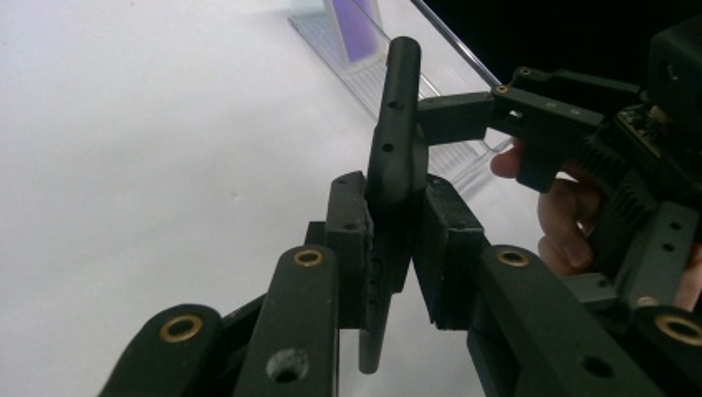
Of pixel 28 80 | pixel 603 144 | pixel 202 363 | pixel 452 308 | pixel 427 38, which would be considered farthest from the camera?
pixel 427 38

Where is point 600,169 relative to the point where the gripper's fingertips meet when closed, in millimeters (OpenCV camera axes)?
(100, -15, 45)

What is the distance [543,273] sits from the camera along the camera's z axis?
64mm

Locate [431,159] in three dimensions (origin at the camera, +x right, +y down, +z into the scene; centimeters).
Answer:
(8.2, -4.0, 37.1)

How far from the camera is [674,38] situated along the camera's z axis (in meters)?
0.140

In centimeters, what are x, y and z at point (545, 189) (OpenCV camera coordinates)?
(10.3, -0.5, 19.0)

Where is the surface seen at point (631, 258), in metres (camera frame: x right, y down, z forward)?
(0.093, 0.020, 0.118)

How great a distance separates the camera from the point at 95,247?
20.9 cm

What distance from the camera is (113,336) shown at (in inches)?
7.56

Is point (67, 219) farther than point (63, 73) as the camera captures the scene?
No

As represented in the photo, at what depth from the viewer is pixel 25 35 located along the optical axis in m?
0.254

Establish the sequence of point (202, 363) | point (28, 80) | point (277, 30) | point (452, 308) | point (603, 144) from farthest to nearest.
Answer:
point (277, 30) > point (28, 80) > point (603, 144) > point (452, 308) > point (202, 363)

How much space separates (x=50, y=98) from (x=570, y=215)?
332 millimetres

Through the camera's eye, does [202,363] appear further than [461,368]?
No

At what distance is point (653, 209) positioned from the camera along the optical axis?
130 millimetres

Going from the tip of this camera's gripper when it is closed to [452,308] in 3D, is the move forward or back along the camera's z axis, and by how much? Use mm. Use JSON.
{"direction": "back", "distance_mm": 29}

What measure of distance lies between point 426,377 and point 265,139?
0.221 meters

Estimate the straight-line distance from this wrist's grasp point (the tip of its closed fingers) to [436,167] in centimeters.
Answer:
27.0

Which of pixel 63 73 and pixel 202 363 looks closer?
pixel 202 363

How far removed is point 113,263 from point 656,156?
0.274 meters

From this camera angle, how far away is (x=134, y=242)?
8.63 inches

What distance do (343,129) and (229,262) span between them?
6.51 inches

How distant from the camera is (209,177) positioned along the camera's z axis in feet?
0.854

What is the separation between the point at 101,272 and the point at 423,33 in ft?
1.500

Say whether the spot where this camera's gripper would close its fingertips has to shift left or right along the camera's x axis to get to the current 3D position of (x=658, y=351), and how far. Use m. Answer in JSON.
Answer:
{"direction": "right", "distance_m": 0.036}

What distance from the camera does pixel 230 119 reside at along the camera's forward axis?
0.292 m

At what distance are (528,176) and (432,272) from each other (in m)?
0.134
